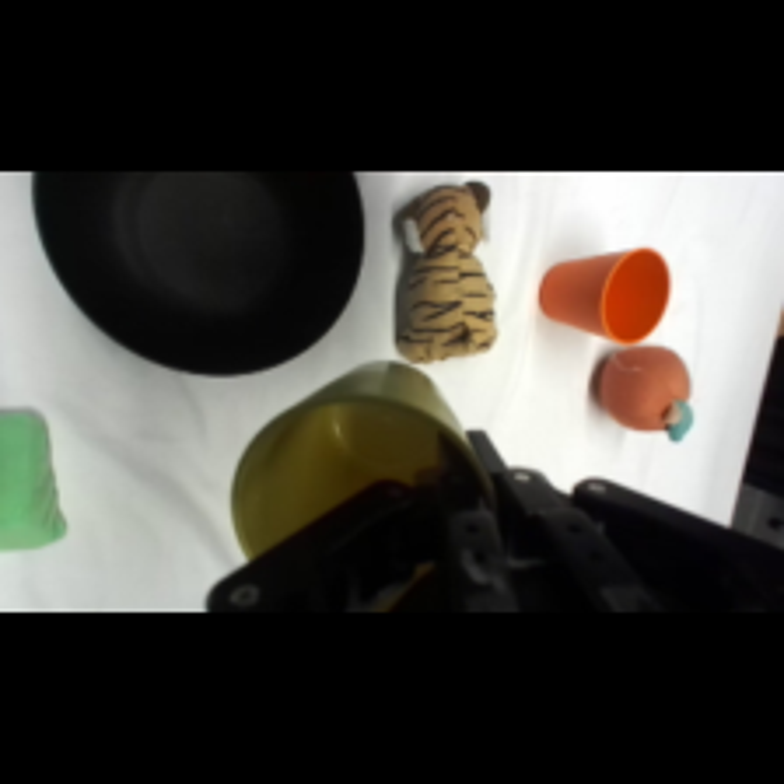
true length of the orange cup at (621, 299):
9.7 centimeters
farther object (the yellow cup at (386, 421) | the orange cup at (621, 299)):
the orange cup
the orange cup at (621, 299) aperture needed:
6.3 centimeters
